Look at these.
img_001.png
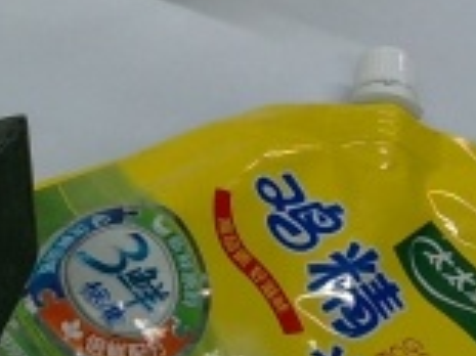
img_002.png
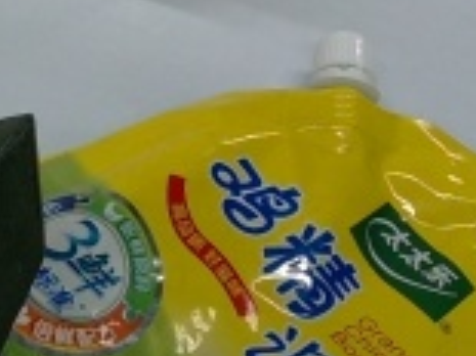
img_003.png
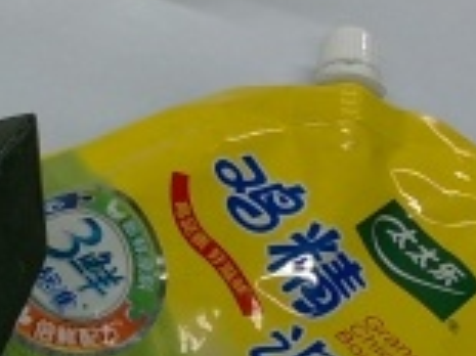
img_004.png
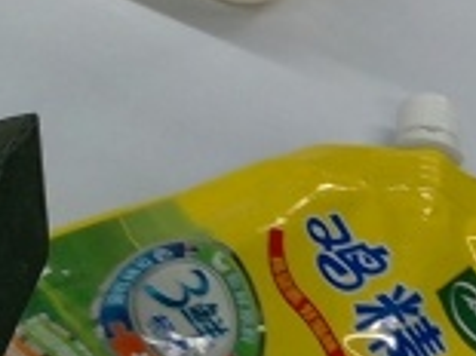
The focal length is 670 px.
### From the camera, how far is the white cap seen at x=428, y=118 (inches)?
roughly 8.2 in

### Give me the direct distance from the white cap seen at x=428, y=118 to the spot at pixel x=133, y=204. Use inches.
roughly 3.7 in

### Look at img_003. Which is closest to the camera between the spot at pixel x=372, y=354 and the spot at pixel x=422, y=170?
the spot at pixel x=372, y=354

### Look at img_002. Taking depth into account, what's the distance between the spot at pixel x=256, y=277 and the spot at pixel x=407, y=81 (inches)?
roughly 4.0 in

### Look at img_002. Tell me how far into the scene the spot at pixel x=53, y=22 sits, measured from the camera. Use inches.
roughly 8.4 in

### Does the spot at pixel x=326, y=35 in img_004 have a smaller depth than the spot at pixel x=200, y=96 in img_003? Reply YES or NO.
NO

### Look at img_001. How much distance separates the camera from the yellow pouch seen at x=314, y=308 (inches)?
roughly 6.5 in

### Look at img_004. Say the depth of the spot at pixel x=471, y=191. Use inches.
roughly 8.1 in

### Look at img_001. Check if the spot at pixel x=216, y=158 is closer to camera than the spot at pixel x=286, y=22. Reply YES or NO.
YES

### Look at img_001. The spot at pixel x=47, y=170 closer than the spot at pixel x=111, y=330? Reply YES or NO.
NO

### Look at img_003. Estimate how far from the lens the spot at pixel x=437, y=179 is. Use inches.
roughly 7.5 in

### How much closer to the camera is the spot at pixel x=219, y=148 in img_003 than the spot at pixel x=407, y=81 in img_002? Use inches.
2.1 in

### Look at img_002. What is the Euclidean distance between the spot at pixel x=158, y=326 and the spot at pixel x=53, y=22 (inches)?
roughly 4.5 in

